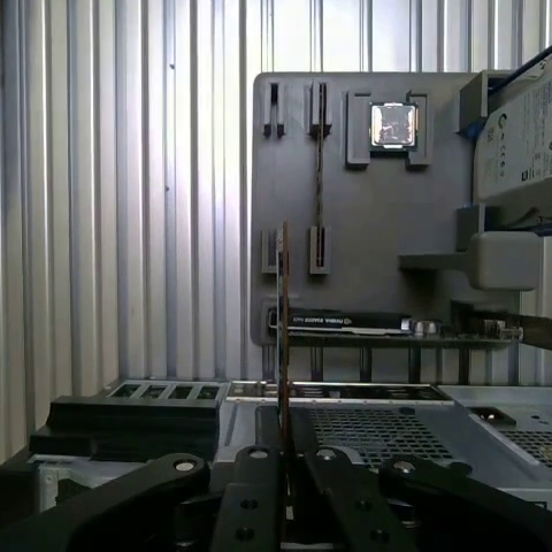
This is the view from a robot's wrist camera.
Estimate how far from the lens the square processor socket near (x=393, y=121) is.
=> about 338 millimetres
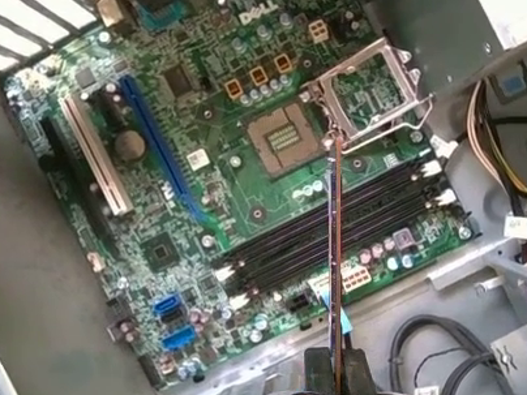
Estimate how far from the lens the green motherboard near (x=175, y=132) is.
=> about 350 millimetres
